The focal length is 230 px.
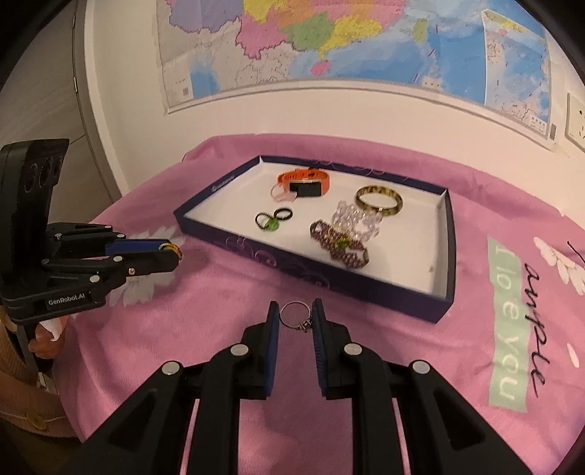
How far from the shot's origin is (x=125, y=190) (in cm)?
104.3

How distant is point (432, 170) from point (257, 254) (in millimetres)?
301

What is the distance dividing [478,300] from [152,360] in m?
0.29

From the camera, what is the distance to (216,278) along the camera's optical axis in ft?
0.66

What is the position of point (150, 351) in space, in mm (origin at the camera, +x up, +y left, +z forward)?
(-82, 120, 147)

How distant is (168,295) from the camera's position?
191 millimetres

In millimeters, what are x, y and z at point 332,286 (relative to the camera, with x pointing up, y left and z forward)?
(-27, -31, 176)

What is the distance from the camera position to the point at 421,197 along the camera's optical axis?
259 mm

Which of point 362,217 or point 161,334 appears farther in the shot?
point 362,217

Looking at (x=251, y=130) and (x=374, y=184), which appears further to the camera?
(x=251, y=130)

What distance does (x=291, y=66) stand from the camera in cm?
30.5

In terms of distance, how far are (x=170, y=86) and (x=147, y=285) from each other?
0.61 meters

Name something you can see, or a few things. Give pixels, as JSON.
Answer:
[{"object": "silver ring", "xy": [294, 315]}, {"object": "tray", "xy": [444, 292]}]

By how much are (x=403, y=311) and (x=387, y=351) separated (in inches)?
1.34

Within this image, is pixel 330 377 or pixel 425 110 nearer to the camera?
pixel 330 377

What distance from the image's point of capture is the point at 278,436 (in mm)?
102

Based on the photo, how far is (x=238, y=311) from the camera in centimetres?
17.4

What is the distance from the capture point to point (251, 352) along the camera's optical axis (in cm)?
8.0
